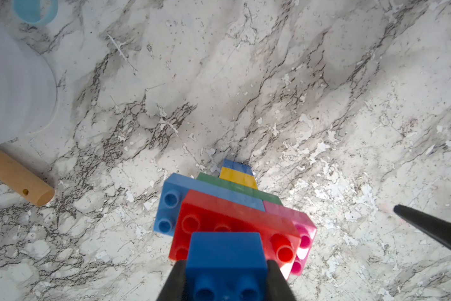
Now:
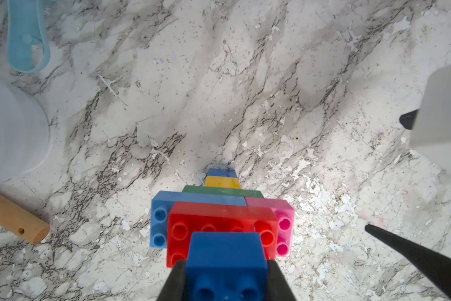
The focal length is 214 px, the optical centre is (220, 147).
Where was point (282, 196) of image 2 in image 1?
[296, 180]
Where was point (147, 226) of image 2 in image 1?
[152, 201]
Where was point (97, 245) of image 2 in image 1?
[100, 214]
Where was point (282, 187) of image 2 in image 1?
[296, 170]
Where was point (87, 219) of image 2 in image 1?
[92, 186]
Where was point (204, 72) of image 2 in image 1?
[221, 38]
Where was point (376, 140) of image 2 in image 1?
[408, 126]
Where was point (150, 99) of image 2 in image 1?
[161, 64]
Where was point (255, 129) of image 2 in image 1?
[272, 105]
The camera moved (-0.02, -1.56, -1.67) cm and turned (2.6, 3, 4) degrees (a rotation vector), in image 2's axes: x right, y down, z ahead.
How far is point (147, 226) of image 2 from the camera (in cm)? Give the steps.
In image 1: (152, 201)
Lens distortion: small, but non-square pixels can throw off triangulation
Estimated depth ≈ 26.4 cm
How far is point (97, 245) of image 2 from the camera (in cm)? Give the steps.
In image 1: (100, 214)
Lens distortion: small, but non-square pixels can throw off triangulation
Estimated depth ≈ 26.5 cm
